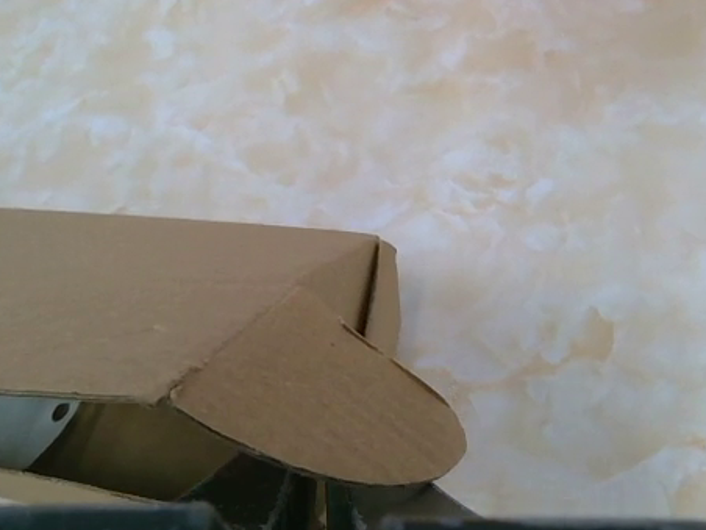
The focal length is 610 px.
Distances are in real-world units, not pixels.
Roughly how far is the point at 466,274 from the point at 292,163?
0.308ft

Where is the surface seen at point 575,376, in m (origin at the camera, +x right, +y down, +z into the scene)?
(0.079, 0.039, 0.216)

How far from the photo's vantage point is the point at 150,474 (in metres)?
0.215

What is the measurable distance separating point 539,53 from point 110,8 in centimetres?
23.1

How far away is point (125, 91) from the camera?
31.3 cm

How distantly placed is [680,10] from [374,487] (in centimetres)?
28.6

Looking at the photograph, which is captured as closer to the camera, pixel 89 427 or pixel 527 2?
pixel 89 427

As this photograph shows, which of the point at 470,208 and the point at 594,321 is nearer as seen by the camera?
the point at 594,321

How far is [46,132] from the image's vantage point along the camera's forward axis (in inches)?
12.18

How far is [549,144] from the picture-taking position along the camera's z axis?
0.858 feet

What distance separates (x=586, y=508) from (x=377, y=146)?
0.167 m

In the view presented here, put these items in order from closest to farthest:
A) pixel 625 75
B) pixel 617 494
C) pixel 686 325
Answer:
1. pixel 617 494
2. pixel 686 325
3. pixel 625 75

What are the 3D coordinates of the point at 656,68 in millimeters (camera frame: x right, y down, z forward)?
(131, -84, 271)

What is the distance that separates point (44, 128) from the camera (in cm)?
31.1

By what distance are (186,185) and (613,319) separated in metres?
0.188

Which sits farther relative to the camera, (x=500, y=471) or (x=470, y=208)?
(x=470, y=208)

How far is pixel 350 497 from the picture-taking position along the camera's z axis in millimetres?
78

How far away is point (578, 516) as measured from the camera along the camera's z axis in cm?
19.5

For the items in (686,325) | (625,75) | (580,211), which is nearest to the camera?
(686,325)

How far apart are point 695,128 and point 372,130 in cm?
13.3

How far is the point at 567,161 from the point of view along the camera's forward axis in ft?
0.840

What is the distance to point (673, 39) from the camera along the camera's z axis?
276mm

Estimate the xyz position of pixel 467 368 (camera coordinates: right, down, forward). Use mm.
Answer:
(42, 38, 223)
